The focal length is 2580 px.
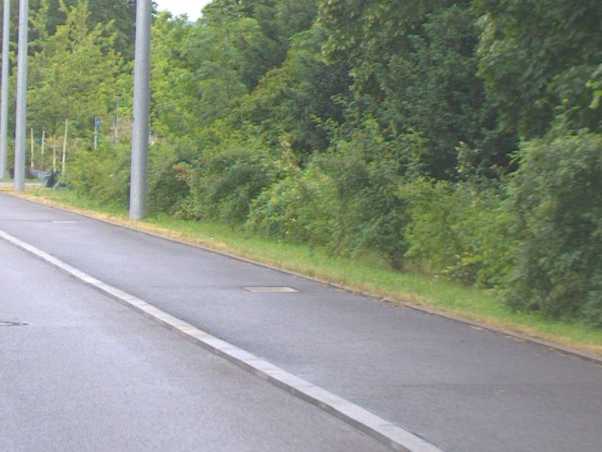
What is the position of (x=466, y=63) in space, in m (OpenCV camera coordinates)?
(2.82, -2.76, 44.47)

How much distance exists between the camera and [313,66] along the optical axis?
5934 cm

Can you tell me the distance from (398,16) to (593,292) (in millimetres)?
26922

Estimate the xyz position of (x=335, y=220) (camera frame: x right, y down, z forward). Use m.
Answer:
(0.53, -0.08, 40.04)

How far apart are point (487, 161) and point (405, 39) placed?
28.2 ft

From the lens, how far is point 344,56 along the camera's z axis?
182ft

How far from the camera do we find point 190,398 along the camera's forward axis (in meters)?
16.8

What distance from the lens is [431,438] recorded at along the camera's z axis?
14.0 metres

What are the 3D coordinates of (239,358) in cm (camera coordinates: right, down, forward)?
(-47, 99, 1957)

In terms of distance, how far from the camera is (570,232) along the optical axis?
2321 cm

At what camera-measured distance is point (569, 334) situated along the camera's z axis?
21519 mm

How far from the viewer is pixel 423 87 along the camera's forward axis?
46.2m

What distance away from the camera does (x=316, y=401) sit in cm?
1623

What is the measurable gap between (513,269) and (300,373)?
35.8 ft

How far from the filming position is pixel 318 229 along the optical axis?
42118 millimetres

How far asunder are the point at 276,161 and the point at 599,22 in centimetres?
1937
